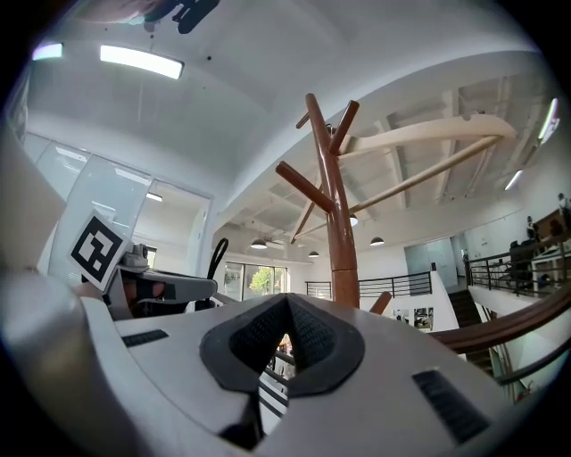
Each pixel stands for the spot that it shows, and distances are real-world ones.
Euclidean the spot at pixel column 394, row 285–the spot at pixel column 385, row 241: 174 cm
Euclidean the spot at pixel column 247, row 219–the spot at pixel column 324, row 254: 420 cm
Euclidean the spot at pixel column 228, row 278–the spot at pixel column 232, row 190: 459 cm
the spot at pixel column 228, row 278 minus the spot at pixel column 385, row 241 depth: 79 cm
